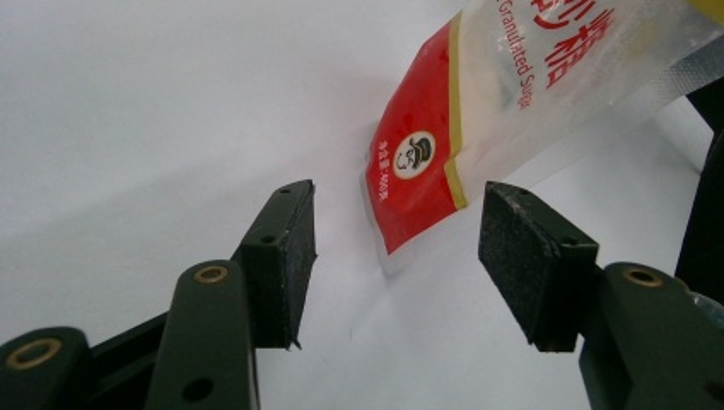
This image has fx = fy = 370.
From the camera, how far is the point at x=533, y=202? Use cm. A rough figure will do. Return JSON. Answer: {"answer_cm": 9}
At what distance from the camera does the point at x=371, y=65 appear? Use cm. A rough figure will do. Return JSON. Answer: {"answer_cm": 23}
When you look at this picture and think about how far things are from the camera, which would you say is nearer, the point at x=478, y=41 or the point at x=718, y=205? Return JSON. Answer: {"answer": "point at x=478, y=41"}
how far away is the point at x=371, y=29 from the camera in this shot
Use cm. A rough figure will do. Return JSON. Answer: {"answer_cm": 24}
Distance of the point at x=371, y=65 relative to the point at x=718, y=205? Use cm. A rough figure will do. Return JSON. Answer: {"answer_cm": 42}
